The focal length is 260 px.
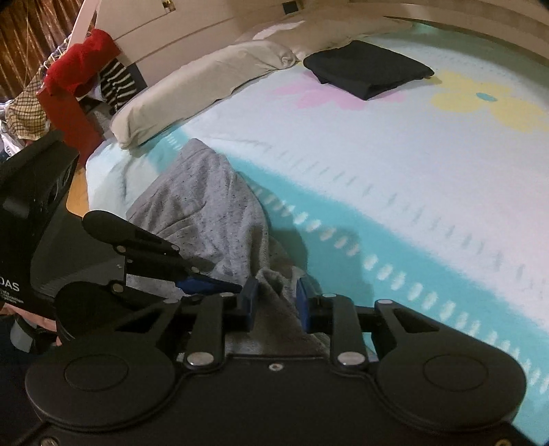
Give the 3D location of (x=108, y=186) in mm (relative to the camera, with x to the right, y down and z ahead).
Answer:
(-356, -93, 447)

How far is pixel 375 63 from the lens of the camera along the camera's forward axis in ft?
1.583

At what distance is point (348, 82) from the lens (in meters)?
0.450

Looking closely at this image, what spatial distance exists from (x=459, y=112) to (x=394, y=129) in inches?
6.40

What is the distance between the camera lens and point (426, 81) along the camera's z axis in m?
0.448

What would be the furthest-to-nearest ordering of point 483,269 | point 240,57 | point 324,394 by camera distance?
point 240,57 > point 483,269 > point 324,394

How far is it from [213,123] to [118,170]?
0.236 m

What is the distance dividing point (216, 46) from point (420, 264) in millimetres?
926

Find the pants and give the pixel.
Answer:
[213,213]

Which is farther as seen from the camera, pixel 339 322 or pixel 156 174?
pixel 156 174

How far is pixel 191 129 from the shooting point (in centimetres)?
50.6

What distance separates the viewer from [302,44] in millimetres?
681

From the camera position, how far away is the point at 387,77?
0.439 meters

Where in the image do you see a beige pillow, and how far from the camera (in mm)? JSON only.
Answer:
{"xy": [192, 89], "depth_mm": 555}

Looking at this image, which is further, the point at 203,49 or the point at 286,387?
the point at 203,49

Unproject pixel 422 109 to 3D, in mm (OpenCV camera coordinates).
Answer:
(258, -218, 372)

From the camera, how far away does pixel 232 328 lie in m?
0.091

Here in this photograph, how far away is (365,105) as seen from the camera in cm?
41.3

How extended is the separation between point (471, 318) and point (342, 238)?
143 mm
